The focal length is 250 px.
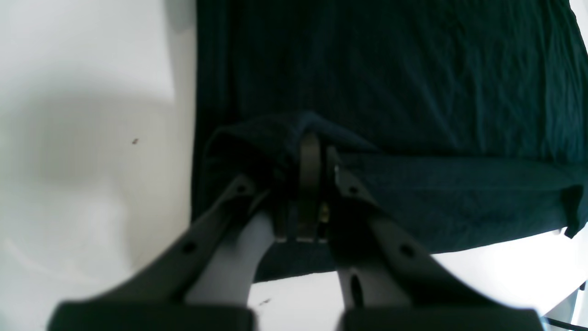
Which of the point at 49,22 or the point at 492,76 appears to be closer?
the point at 49,22

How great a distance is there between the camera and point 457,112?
0.223m

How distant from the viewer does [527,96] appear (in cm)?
27.9

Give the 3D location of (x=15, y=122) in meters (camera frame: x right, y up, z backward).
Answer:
(-0.128, 0.020, -0.110)

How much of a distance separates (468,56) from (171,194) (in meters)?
0.284

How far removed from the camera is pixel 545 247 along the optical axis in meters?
0.321

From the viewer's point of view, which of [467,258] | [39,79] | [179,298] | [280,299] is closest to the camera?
[179,298]

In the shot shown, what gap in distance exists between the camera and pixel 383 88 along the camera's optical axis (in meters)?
0.185

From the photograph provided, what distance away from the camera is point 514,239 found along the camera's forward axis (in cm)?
27.7

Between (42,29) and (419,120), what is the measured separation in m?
0.234

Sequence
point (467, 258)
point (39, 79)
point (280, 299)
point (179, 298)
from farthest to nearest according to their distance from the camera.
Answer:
point (467, 258) → point (280, 299) → point (39, 79) → point (179, 298)

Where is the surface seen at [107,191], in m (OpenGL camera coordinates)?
(-0.096, -0.011, -0.124)

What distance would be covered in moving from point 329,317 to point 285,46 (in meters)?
0.190

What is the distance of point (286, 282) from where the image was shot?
6.50 inches

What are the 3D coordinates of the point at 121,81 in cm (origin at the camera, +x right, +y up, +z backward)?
(-9.0, 4.4, -12.7)

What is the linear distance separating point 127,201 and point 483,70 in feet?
1.068

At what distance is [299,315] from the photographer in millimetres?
169

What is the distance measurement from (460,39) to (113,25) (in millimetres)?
274

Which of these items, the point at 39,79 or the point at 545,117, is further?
the point at 545,117

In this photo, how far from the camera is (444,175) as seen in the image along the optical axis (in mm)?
209

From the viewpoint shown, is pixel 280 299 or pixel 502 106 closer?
pixel 280 299

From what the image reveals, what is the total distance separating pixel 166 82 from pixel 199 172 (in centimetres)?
5.2

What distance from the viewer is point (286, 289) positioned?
0.541ft
